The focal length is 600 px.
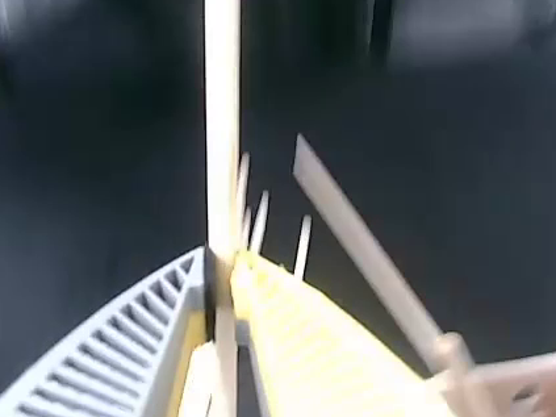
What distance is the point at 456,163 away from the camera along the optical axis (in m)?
0.441

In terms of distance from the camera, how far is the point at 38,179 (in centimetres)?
48.2

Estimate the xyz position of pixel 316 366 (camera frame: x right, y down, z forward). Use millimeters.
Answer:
(6, 25, 96)

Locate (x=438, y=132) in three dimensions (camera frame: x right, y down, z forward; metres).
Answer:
(0.122, -0.059, 0.462)

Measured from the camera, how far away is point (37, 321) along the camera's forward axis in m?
0.402

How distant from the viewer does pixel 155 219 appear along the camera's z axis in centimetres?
44.2

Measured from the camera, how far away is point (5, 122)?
0.530 m

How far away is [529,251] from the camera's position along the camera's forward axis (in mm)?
392

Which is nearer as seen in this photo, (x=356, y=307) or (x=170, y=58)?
(x=356, y=307)

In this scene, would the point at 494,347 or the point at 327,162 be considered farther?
the point at 327,162

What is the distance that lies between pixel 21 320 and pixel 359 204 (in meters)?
0.246

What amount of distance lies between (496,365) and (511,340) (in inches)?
0.75

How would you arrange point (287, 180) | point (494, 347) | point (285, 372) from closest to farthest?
point (285, 372) < point (494, 347) < point (287, 180)

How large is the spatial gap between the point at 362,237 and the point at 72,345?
1.084 ft

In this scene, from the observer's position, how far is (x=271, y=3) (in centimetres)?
49.7

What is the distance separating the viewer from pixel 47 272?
425mm

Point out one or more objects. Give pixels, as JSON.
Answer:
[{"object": "single wooden chopstick", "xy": [221, 55]}]

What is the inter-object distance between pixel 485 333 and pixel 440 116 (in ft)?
0.593
